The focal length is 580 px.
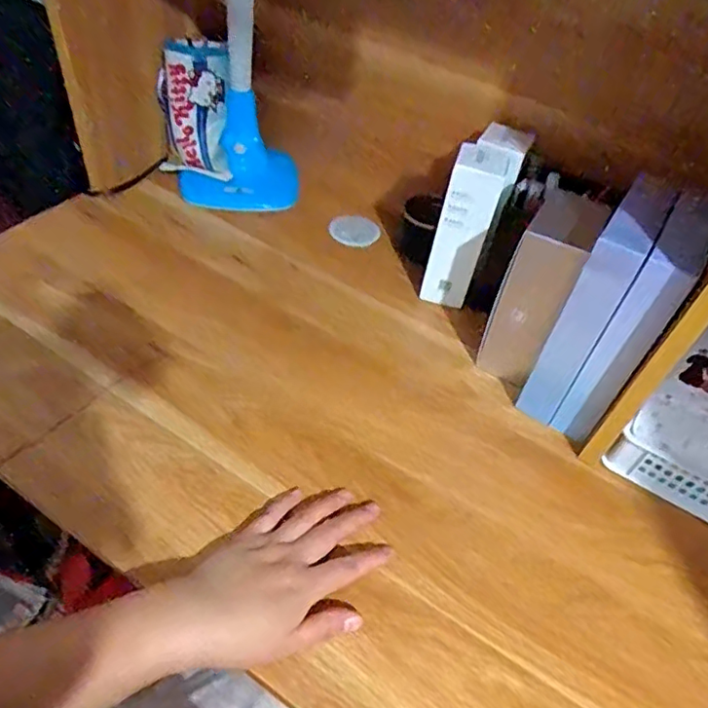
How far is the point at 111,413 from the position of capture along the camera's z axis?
52.0 cm

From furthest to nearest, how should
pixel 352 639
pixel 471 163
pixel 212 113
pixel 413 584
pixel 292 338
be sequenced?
pixel 212 113, pixel 292 338, pixel 471 163, pixel 413 584, pixel 352 639

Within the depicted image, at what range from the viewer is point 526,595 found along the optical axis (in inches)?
17.84

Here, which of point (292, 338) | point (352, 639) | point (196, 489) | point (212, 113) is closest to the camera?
point (352, 639)

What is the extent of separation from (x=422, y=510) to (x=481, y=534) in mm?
53

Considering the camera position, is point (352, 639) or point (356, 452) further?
point (356, 452)

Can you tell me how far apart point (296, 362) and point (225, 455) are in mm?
131

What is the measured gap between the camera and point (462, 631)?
422 millimetres

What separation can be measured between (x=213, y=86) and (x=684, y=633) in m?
0.718

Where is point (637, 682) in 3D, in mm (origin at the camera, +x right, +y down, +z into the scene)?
(205, 237, 411)

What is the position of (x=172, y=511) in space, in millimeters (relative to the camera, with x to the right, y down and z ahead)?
(-155, 135, 487)

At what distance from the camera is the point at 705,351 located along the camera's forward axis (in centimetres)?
51.0

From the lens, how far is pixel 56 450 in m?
0.507

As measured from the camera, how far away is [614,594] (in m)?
0.462

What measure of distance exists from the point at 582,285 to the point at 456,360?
0.613ft

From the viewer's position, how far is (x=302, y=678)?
1.235 ft

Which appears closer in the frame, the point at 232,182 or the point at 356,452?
the point at 356,452

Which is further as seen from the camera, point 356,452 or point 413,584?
point 356,452

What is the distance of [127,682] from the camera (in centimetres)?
34.8

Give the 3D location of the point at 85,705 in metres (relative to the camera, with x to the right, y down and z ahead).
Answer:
(-0.165, 0.215, 0.344)

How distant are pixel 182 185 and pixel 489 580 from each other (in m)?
0.580

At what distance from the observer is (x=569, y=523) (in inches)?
19.71

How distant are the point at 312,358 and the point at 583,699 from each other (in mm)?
378
